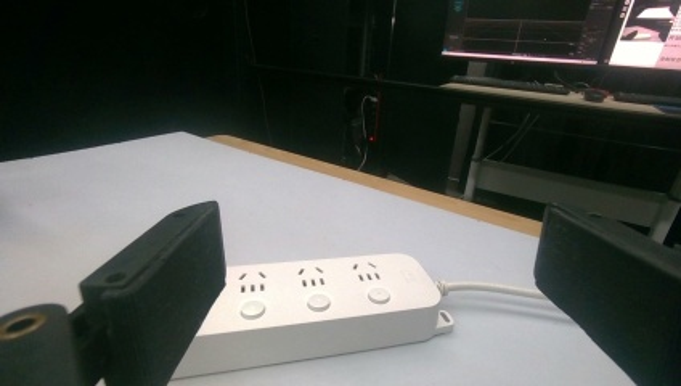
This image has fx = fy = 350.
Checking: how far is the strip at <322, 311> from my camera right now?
approx. 9.1 in
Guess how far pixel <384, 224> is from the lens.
approx. 16.6 in
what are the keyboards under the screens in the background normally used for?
typing on a computer
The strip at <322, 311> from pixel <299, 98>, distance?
approx. 65.9 in
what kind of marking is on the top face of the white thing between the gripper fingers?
it has groups of dark slots with a round button in front of each group.
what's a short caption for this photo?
robot gripper over a white power strip
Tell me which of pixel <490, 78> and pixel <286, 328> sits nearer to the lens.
pixel <286, 328>
